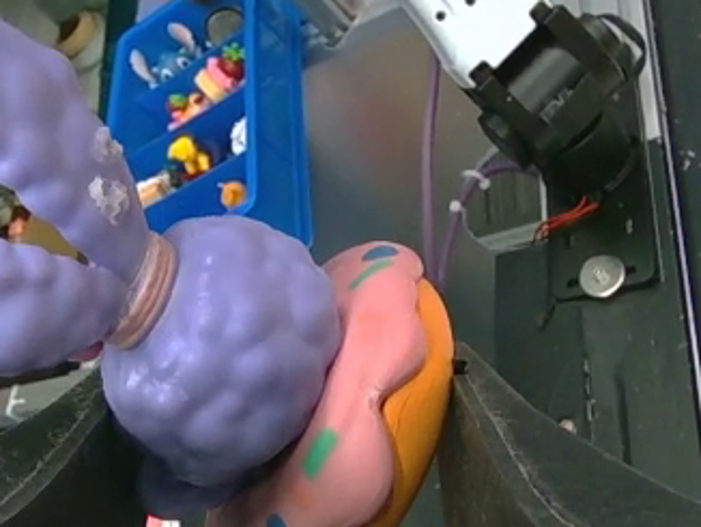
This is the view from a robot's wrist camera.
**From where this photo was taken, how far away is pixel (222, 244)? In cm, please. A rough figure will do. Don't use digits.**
Eleven centimetres.

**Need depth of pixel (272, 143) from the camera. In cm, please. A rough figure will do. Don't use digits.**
Seventy-four centimetres.

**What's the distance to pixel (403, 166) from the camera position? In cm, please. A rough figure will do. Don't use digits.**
Seventy-one centimetres.

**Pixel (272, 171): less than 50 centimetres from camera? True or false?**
False.

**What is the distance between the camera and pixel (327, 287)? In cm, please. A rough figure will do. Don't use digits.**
Twelve centimetres.

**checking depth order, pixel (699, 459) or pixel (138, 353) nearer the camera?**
Pixel (138, 353).

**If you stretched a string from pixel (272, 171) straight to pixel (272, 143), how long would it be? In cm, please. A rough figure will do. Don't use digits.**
Three centimetres.

